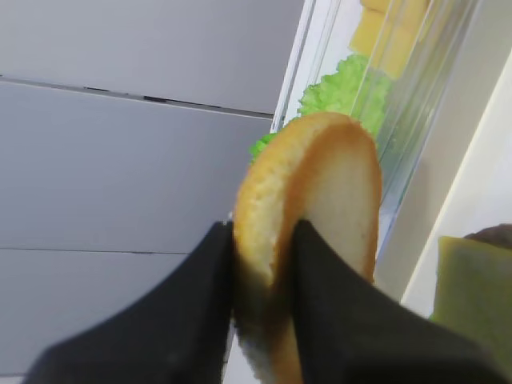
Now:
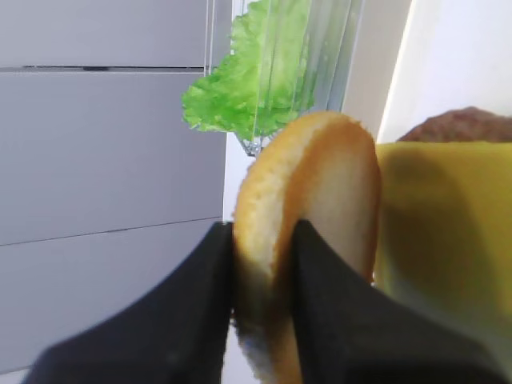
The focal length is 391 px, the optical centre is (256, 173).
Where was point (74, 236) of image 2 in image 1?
[102, 252]
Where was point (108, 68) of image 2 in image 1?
[168, 101]
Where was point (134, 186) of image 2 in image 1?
[168, 213]
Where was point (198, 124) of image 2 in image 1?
hidden
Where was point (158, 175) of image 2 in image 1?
[191, 206]
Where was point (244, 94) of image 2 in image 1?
hidden
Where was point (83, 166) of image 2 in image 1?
[125, 186]
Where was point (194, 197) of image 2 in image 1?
hidden
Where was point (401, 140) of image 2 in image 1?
[471, 236]
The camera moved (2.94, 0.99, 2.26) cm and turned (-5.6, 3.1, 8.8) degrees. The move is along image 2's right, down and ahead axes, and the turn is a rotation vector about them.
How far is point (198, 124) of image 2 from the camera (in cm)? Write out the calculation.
Match in image 1: hidden, so can't triangulate
Estimated depth ≈ 27.8 cm
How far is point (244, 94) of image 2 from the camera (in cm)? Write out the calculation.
Match in image 1: hidden, so can't triangulate
Estimated depth ≈ 29.1 cm
